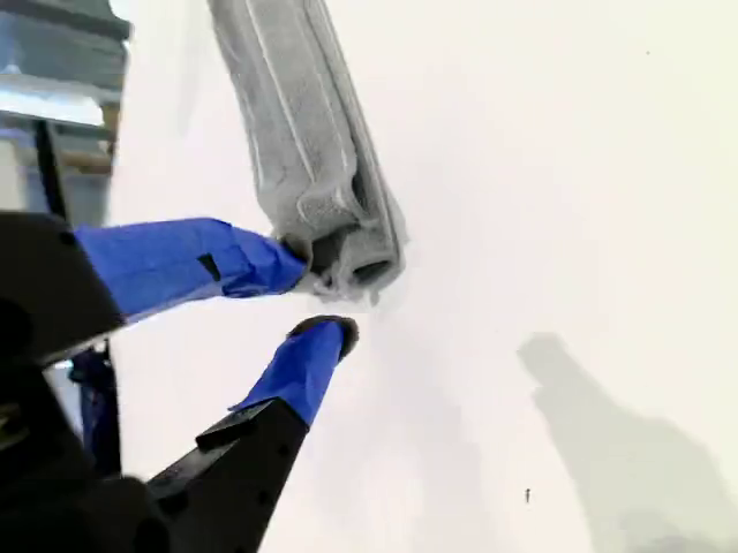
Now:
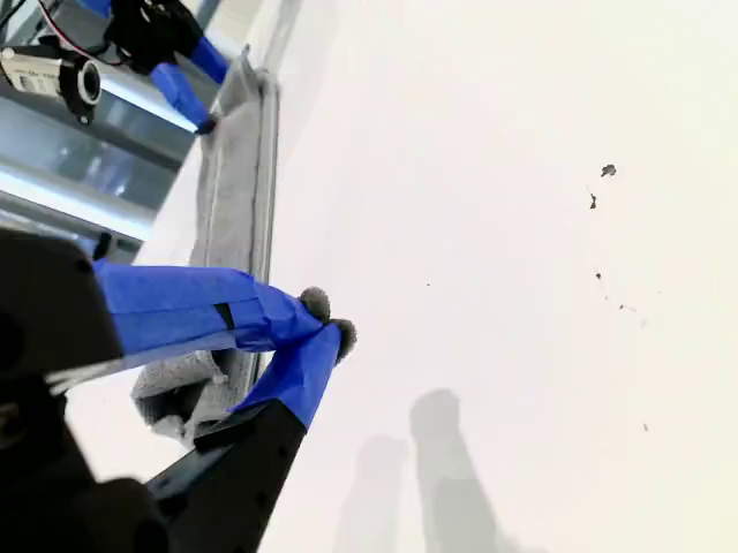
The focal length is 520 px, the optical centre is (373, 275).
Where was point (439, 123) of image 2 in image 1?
out of view
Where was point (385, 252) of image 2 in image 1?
[574, 42]
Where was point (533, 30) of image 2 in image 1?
out of view
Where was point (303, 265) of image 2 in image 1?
[439, 86]
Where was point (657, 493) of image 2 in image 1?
out of view
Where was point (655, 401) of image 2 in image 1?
out of view
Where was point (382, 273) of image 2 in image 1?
[575, 66]
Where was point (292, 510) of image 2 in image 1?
[521, 315]
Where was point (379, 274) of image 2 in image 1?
[573, 68]
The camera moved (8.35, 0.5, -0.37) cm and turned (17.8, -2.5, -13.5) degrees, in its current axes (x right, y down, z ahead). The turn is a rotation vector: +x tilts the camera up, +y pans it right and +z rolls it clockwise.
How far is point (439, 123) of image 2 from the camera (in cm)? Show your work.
Same point in image 1: out of view, so can't triangulate
Estimated depth ≈ 19.3 cm
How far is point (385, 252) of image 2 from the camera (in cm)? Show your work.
Same point in image 1: (574, 42)
Lens distortion: small
Corrected for the turn = (574, 42) rotated by (-17.8, 2.5, 13.5) degrees = (614, 265)
Shift in x = 614 - 385 = 229 px
Pixels from centre = 614 - 373 = 241 px
Depth = (focal length · move right - pixels from centre · move ahead) / shift = (520 · 8.35 - 241 · (-0.37)) / 229 = (4342 - (-89.17)) / 229 = 4431.17 / 229 = 19.4 cm
